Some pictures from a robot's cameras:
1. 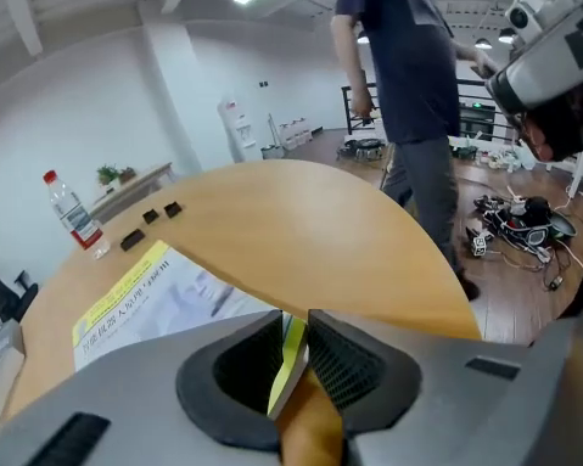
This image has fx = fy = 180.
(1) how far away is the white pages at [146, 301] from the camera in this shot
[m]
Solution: 0.16
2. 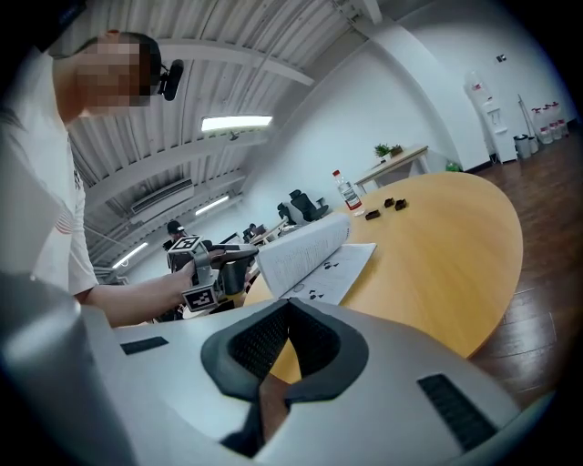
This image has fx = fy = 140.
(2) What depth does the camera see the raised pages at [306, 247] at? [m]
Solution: 0.35
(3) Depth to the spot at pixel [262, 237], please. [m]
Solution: 2.98
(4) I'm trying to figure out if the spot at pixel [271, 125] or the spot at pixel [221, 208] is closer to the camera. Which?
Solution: spot at pixel [271, 125]
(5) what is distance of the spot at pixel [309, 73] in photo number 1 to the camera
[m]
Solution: 3.49
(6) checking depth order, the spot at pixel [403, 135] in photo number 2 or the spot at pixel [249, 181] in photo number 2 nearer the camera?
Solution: spot at pixel [403, 135] in photo number 2
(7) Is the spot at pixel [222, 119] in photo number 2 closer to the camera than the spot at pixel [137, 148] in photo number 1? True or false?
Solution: True.
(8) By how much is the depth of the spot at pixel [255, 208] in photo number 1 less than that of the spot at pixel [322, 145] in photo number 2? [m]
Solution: 2.20
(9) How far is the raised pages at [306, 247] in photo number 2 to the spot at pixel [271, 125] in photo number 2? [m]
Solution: 3.59
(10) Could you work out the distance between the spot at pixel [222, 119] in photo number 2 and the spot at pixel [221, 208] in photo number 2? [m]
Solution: 3.62
